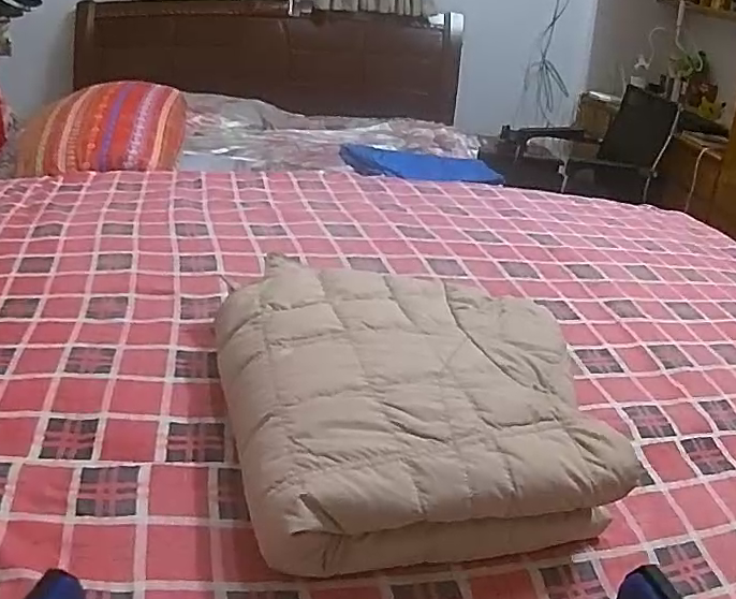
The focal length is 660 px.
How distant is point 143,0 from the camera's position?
279.4cm

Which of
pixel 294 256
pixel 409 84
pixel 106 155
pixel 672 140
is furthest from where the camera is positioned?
pixel 409 84

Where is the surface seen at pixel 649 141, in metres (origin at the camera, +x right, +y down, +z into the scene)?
(1.118, -0.657, 2.420)

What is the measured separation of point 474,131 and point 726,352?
269.8 centimetres

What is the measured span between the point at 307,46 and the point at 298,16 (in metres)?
0.153

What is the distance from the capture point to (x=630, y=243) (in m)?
0.994

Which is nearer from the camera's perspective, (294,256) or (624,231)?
(294,256)

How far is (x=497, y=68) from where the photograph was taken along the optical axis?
3.115m

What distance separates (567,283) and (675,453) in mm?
331

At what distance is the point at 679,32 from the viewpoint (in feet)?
9.602

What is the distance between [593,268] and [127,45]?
2.740 m

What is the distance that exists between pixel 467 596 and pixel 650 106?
2567 mm

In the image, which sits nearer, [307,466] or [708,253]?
[307,466]

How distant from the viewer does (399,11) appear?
9.430 ft

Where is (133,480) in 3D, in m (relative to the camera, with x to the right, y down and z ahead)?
(-0.158, 0.119, 0.410)

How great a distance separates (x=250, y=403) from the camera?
15.76 inches

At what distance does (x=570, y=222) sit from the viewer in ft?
3.429

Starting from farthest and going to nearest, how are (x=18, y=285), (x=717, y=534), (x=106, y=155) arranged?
(x=106, y=155), (x=18, y=285), (x=717, y=534)

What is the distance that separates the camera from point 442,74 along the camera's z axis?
119.10 inches

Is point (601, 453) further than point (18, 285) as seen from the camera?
No

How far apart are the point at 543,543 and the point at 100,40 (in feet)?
10.380

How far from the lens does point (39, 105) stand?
9.703 ft

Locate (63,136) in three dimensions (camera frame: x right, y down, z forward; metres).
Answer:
(-0.830, -0.470, 1.650)
